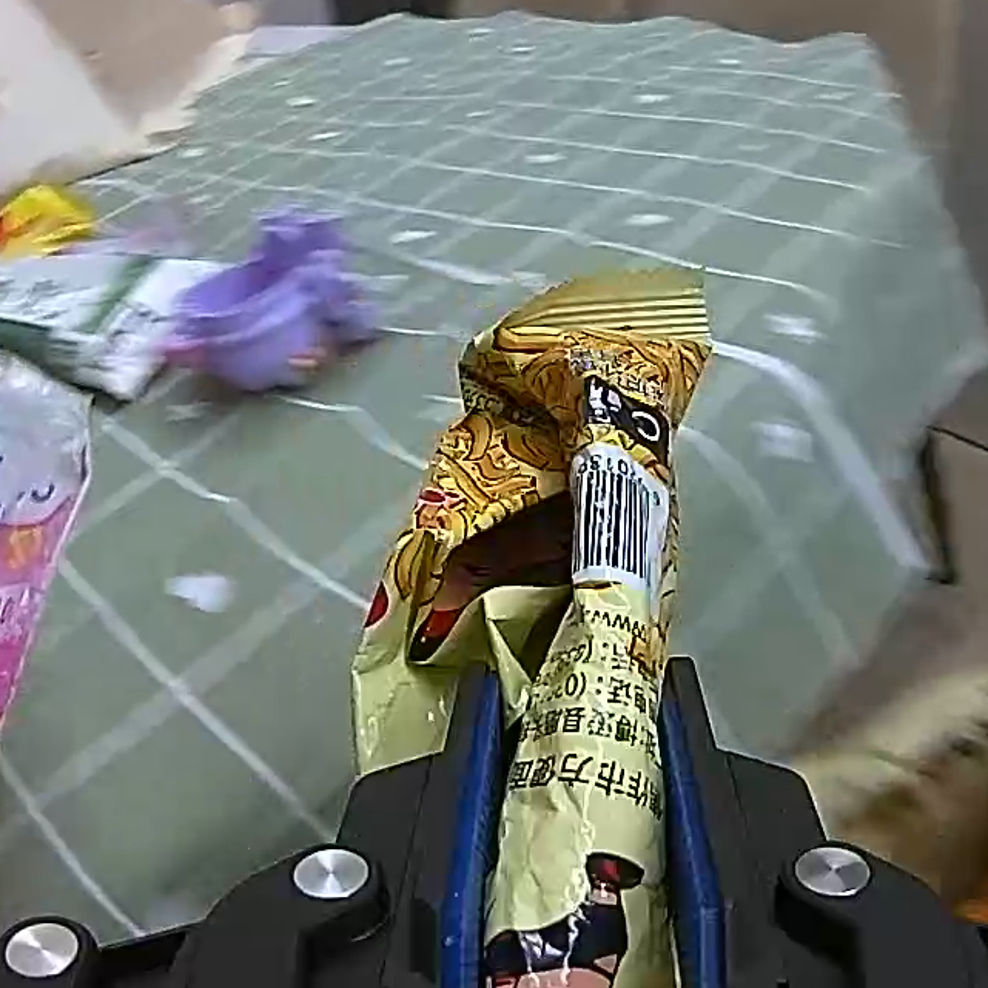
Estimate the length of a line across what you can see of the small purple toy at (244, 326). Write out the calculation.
Actual span ≈ 6.6 cm
Opposite edges: (189, 365), (345, 257)
Span in pixels = sqrt((345 - 189)^2 + (365 - 257)^2) = 190 px
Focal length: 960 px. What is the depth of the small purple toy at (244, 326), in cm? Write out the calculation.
Depth = focal length * actual span / span in pixels = 960 * 6.6 / 190 = 33.3 cm
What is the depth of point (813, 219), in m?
0.382
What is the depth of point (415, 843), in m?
0.083
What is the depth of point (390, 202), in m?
0.462
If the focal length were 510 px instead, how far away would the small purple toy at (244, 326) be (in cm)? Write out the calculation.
Depth = focal length * actual span / span in pixels = 510 * 6.6 / 190 = 17.7 cm
